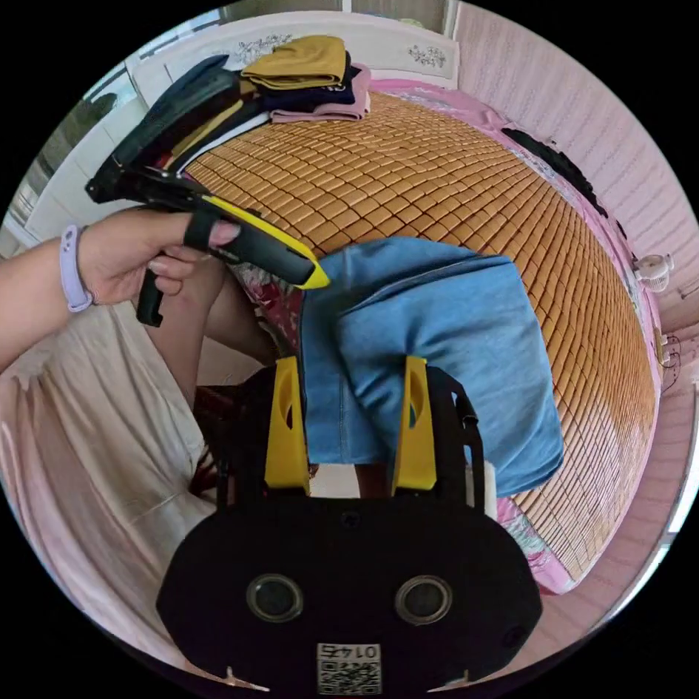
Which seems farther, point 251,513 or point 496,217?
point 496,217

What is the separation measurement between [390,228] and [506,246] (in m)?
0.19

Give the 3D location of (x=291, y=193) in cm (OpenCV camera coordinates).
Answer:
(-9.0, -23.9, 26.2)

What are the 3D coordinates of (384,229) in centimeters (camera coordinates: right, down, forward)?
(4.4, -15.5, 24.3)

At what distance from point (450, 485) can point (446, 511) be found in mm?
13

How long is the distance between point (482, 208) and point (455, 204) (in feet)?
0.19

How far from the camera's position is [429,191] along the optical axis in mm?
263

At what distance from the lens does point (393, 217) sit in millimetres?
247

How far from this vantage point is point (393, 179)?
26.2 cm

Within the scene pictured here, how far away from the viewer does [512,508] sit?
0.17 m

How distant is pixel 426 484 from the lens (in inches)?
2.17

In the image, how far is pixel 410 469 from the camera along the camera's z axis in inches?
2.35

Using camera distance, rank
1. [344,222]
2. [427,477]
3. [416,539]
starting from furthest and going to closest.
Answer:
[344,222] > [427,477] > [416,539]

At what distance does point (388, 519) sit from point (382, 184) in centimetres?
36.9

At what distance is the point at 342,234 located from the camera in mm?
240

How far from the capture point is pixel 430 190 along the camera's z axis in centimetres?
26.3

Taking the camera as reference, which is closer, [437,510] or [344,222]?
[437,510]

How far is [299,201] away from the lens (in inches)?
10.09

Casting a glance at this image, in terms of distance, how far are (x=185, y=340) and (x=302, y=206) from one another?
0.784 feet

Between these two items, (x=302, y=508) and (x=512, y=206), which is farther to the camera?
(x=512, y=206)

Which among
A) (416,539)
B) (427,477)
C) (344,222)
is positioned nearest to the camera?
(416,539)

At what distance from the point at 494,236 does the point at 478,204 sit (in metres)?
0.08

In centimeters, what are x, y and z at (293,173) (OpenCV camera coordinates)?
(-9.6, -30.0, 27.4)
